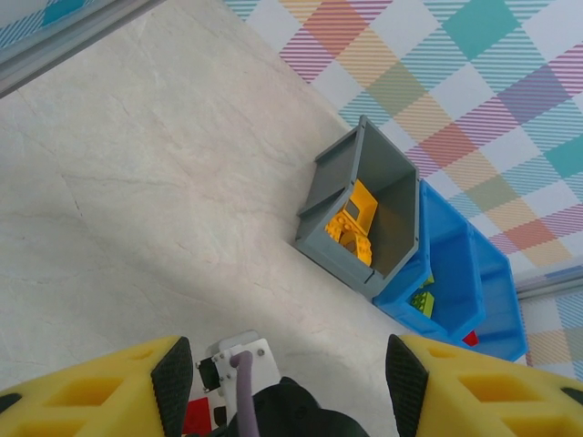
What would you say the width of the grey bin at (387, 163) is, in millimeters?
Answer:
218
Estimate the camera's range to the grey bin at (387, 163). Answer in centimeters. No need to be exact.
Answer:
64
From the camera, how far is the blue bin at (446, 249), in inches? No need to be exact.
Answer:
27
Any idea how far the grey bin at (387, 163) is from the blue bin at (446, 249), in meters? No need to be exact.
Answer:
0.21
